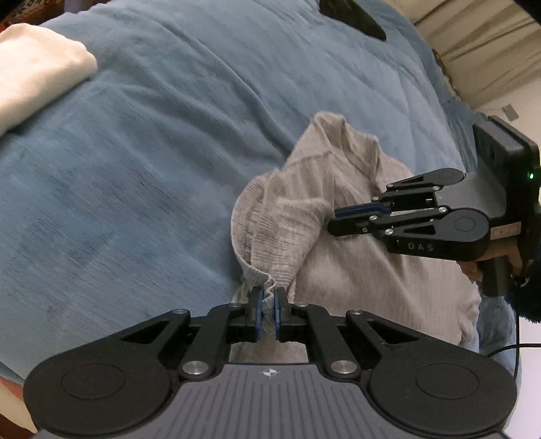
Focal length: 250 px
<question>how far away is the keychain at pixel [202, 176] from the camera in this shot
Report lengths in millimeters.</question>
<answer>not visible</answer>
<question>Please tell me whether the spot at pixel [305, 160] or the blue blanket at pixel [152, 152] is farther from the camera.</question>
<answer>spot at pixel [305, 160]</answer>
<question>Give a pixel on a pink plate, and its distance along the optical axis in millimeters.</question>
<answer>not in the image</answer>
